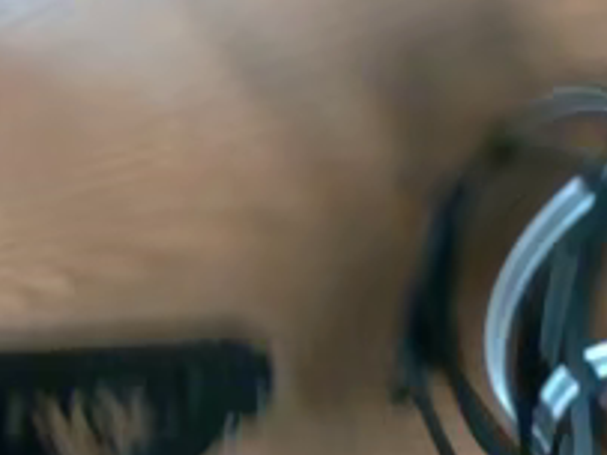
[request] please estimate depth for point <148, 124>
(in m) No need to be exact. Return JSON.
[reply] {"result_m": 0.51}
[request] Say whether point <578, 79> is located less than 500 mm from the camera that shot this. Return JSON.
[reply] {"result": true}
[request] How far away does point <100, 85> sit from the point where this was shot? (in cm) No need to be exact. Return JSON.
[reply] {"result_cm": 57}
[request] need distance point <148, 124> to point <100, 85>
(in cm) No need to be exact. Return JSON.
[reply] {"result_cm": 7}
